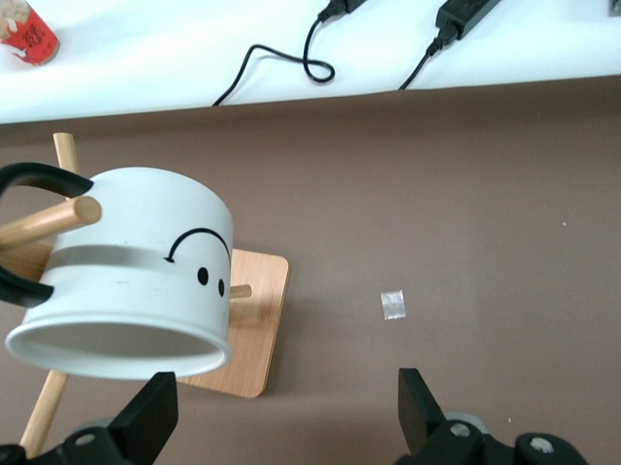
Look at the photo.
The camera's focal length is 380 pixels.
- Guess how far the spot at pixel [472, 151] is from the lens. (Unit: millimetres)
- 465 millimeters
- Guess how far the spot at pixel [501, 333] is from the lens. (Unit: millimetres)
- 401 millimeters
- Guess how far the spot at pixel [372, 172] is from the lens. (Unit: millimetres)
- 473 millimeters
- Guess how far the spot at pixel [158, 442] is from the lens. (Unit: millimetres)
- 133 millimeters
